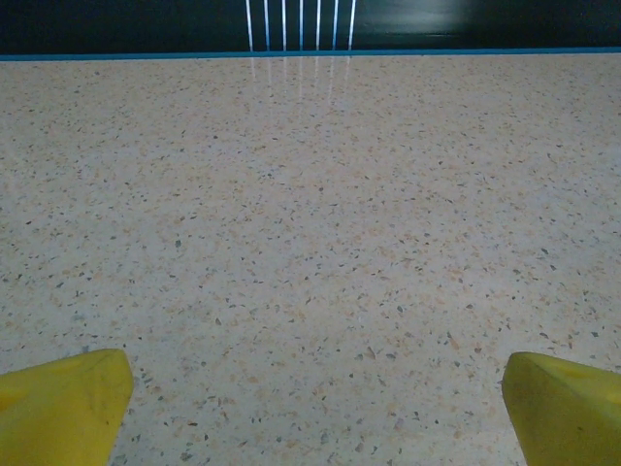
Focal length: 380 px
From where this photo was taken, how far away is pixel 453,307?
Roughly 0.192 meters
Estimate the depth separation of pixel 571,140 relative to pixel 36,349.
Roughly 0.126 meters
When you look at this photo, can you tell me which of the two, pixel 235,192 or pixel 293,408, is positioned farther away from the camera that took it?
Pixel 235,192
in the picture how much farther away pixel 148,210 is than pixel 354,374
Roughly 0.065 meters
